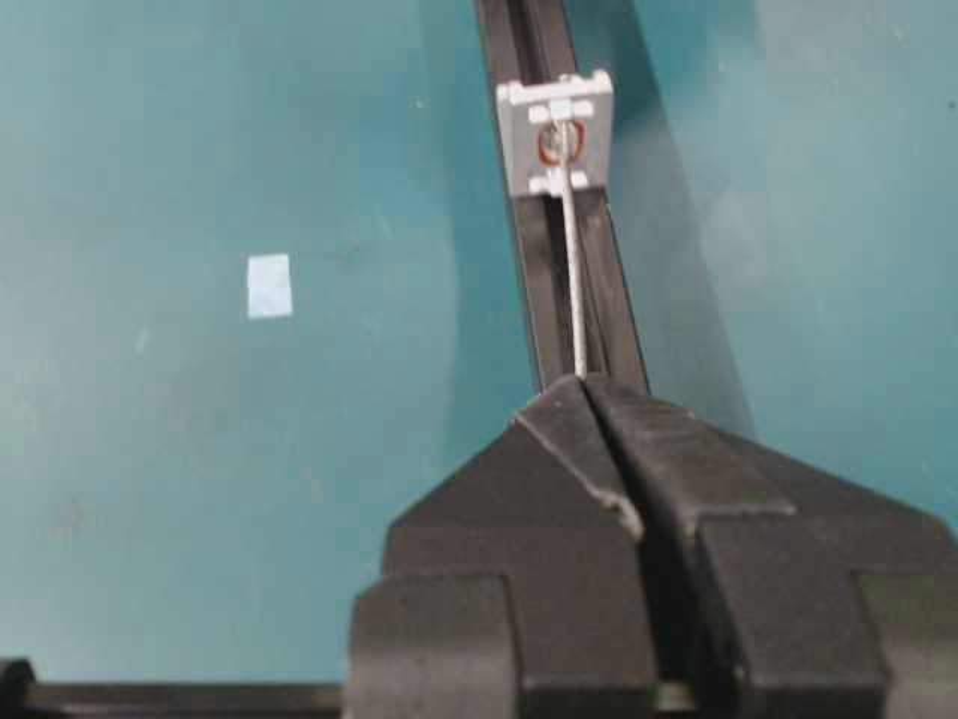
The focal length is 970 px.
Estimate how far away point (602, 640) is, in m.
0.07
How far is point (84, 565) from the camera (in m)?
0.21
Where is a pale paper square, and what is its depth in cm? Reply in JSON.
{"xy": [268, 285], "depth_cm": 23.9}
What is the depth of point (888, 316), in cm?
22.4
